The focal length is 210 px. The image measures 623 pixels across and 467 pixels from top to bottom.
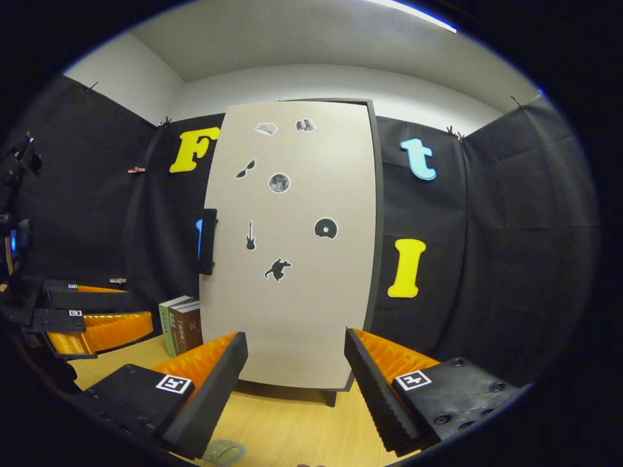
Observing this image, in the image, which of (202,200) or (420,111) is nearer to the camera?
(202,200)

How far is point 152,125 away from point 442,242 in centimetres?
169.7

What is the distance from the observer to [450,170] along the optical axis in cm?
86.1

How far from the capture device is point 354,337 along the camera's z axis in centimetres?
12.0

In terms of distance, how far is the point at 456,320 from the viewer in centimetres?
72.5

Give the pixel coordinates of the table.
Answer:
(278,428)

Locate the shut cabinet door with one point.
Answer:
(290, 246)

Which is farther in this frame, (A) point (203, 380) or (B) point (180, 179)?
(B) point (180, 179)

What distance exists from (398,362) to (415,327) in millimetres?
944

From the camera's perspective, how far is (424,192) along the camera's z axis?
34.07 inches

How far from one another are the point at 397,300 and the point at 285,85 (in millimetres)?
1461

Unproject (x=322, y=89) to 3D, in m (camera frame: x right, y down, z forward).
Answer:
(0.097, -0.985, 0.960)

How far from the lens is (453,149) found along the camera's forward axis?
86.6 cm

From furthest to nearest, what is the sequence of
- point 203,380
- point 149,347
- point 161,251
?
point 161,251
point 149,347
point 203,380

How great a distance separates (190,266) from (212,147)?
620 millimetres

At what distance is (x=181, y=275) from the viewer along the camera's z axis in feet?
2.479

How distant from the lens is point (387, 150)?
89.4cm

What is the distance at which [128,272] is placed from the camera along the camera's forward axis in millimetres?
712

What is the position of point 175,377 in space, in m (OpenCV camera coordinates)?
(-0.059, 0.074, 0.055)
